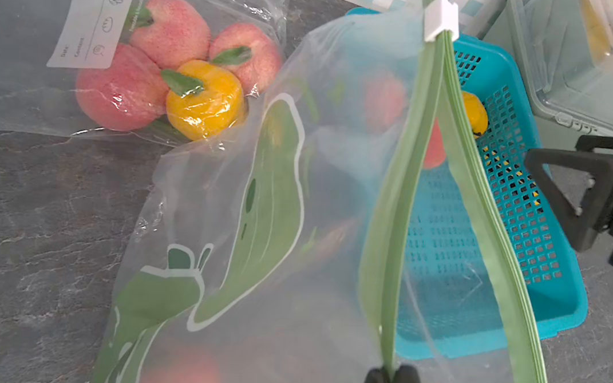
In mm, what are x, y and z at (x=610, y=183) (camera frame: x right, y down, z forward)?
(194, -4, 211)

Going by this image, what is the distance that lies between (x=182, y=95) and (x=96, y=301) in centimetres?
17.8

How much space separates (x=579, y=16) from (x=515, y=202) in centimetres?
24.7

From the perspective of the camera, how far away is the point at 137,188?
40.6cm

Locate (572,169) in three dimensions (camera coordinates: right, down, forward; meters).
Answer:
(0.195, -0.015, 0.248)

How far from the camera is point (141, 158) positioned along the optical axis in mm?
416

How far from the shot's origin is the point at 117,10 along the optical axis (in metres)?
0.39

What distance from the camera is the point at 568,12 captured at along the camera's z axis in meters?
0.45

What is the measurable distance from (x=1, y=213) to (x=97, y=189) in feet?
0.21

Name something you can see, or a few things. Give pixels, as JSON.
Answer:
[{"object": "zip-top bag", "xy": [253, 259]}, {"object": "slider", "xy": [441, 21]}]

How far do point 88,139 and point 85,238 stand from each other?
0.294 feet

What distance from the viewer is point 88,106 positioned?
1.238 feet

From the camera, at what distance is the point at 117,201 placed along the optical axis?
0.40 meters

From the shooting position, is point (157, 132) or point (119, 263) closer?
point (119, 263)

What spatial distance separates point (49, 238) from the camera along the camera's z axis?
375 millimetres

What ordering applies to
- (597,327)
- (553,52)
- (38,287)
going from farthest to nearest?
(597,327)
(553,52)
(38,287)

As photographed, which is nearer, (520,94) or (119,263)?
(119,263)

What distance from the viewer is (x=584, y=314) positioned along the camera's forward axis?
36.9 centimetres
